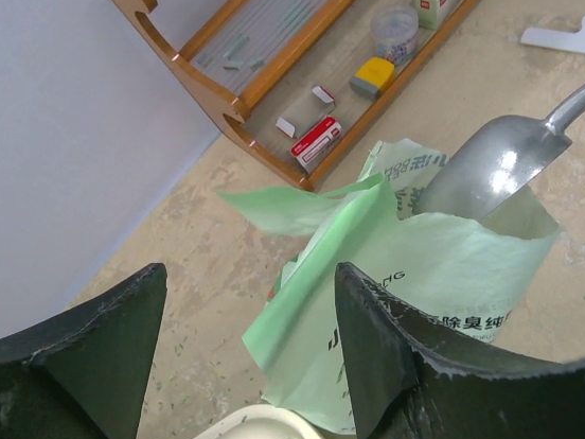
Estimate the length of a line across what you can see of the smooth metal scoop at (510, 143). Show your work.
True size ≈ 4.0 cm
Edges: (491, 121), (537, 174)
Size in pixels = √((537 - 491)² + (174 - 121)²) = 70 px
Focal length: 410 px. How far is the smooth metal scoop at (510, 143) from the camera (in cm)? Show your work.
Distance = focal length · true size / size in pixels = 410 · 4.0 / 70 = 23.4 cm
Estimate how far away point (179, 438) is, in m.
0.48
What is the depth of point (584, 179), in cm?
42.2
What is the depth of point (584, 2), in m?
0.50
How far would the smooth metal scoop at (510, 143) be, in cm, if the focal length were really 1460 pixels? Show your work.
Distance = focal length · true size / size in pixels = 1460 · 4.0 / 70 = 83.4 cm
